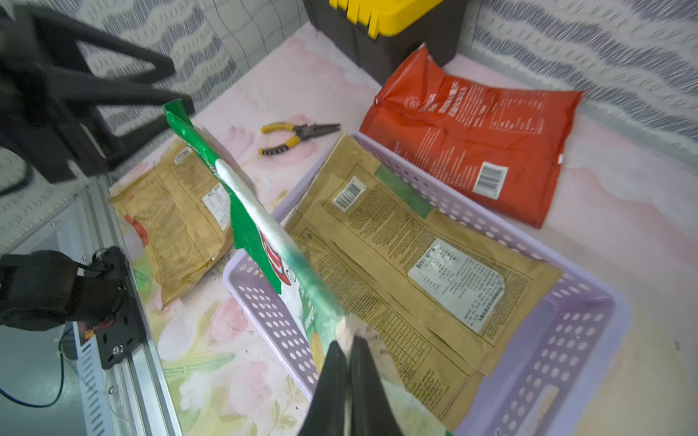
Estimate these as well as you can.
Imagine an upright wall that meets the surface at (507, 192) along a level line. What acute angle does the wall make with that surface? About 81°.
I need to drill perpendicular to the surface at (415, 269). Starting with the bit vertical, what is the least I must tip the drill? About 10°.
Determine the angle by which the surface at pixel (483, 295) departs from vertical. About 60°.
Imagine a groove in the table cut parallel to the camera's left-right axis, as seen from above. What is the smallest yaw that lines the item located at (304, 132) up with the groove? About 8°.
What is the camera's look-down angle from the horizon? About 65°.
